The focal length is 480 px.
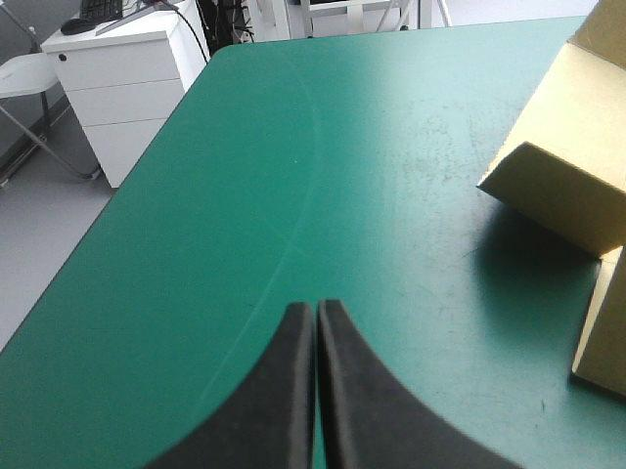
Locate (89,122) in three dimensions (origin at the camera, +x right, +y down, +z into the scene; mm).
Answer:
(-764, -307, 1698)

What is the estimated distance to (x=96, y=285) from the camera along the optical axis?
39.4 centimetres

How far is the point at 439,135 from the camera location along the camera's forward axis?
0.494m

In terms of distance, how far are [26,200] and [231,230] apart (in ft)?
6.182

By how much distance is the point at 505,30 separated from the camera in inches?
26.20

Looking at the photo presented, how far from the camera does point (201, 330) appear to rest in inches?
13.60

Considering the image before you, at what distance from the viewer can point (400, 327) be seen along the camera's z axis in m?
0.325

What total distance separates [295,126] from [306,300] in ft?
0.822

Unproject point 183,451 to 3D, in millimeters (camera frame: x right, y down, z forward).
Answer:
(-16, 31, 62)

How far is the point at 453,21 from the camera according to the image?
2431mm

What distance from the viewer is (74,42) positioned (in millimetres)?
1503

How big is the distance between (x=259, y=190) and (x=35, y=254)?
5.087 feet

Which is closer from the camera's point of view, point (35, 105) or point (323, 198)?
point (323, 198)

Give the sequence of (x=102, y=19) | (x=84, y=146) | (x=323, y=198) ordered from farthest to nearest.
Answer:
(x=84, y=146)
(x=102, y=19)
(x=323, y=198)

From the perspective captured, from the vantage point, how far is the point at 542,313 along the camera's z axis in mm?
319

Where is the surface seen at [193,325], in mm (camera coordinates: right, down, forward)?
(-83, 83, 349)

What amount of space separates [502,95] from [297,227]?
0.954 feet

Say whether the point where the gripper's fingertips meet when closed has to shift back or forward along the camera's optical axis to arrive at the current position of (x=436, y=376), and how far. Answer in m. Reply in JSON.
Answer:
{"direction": "forward", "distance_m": 0.175}

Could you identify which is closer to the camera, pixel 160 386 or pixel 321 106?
pixel 160 386

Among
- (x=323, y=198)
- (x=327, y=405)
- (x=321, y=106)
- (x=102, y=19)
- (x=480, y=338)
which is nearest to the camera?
(x=327, y=405)

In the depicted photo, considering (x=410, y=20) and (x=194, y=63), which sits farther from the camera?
(x=410, y=20)

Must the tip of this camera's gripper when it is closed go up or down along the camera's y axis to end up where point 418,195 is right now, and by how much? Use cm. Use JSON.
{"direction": "up", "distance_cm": 4.5}

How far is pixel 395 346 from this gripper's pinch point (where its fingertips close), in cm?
21.0

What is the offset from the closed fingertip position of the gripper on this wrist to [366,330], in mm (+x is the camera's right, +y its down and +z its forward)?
(37, 50, 207)

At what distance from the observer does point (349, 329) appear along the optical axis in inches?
3.93

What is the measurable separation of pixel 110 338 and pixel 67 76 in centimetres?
149.2

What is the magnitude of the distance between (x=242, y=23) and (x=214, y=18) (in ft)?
0.546
